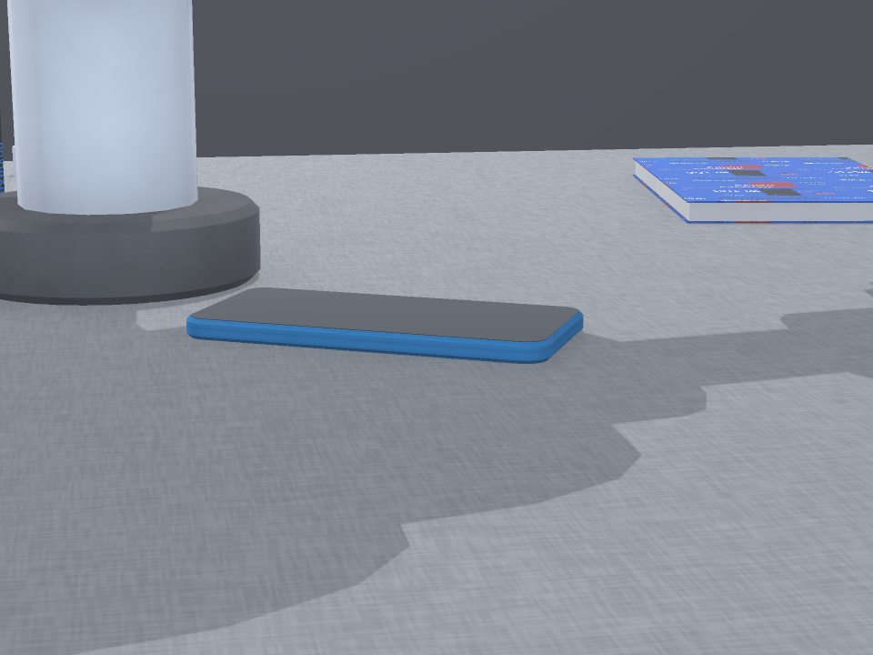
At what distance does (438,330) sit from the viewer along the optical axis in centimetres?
61.0

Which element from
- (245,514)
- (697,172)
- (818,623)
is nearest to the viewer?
(818,623)

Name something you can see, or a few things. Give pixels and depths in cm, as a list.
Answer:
- phone (389,325): 62.0 cm

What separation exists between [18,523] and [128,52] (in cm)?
32.7

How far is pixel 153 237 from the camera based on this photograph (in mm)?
693

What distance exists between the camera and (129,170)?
2.336ft

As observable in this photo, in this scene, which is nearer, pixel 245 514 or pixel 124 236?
pixel 245 514

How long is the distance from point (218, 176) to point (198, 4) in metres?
0.300

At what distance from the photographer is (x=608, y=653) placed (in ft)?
1.126

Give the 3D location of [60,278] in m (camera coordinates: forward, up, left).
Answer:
(0.690, 0.020, 0.158)

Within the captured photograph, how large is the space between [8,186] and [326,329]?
52.8 centimetres

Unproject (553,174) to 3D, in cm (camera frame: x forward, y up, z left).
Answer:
(114.4, 10.6, -8.1)

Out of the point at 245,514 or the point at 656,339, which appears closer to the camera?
the point at 245,514

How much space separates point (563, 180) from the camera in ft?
3.640

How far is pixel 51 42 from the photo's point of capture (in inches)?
27.56

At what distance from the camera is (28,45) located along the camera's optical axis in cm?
70.7

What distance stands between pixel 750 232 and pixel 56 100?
0.384 meters

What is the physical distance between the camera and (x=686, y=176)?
102.8 centimetres
